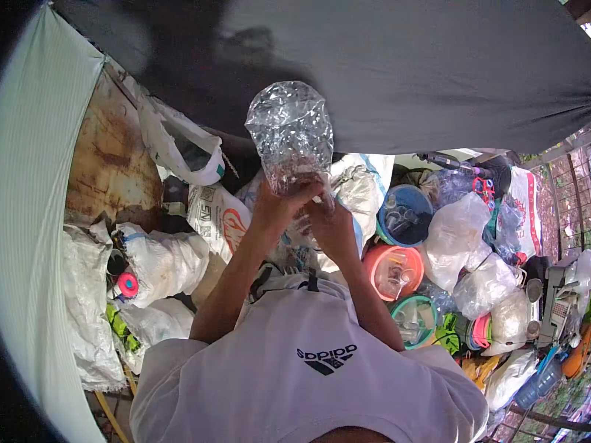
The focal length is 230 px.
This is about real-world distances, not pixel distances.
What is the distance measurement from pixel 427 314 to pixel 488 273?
48.9 centimetres

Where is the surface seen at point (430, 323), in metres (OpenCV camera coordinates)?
(0.812, 0.665, 1.132)

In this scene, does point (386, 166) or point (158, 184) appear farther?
point (158, 184)

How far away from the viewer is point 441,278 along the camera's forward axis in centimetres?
111.1

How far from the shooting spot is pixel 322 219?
369mm

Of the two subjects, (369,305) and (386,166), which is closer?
(369,305)

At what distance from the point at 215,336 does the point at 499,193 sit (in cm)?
209.0

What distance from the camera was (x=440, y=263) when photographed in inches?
40.20

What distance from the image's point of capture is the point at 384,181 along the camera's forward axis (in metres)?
1.045

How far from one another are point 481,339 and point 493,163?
136.6 cm

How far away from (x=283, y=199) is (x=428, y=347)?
0.393 metres

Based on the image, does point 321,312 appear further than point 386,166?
No

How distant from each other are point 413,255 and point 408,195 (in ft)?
1.207

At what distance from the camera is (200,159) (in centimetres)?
118.8

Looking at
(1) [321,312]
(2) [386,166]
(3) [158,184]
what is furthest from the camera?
(3) [158,184]

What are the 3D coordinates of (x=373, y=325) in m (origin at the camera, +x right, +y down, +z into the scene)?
(0.144, 0.203, 0.386)

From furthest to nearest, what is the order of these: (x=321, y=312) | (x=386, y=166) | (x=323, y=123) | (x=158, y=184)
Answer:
(x=158, y=184)
(x=386, y=166)
(x=321, y=312)
(x=323, y=123)

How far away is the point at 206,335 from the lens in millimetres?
357

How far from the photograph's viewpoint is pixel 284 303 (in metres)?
0.415

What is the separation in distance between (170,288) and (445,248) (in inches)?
56.96

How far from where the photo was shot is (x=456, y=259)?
99.0cm

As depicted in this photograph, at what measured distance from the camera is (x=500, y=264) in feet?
3.264

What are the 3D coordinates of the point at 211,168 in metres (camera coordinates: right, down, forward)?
(-0.307, -0.184, 0.762)
